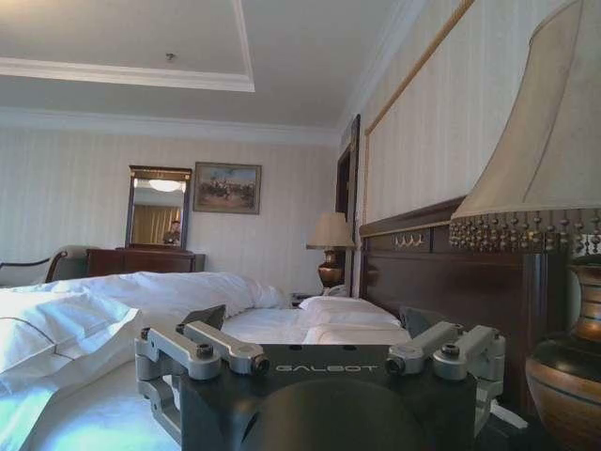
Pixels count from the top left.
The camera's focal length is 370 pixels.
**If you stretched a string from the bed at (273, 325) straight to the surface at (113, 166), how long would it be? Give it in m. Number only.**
3.25

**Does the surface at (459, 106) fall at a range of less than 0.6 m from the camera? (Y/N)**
N

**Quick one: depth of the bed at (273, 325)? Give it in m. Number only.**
1.87

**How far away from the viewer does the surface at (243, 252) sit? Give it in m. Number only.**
4.18

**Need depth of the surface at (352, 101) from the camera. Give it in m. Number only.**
3.38

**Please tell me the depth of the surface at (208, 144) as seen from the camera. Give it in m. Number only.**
4.24

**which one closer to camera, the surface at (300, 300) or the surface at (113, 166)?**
surface at (300, 300)

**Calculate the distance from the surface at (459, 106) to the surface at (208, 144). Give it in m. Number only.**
3.34

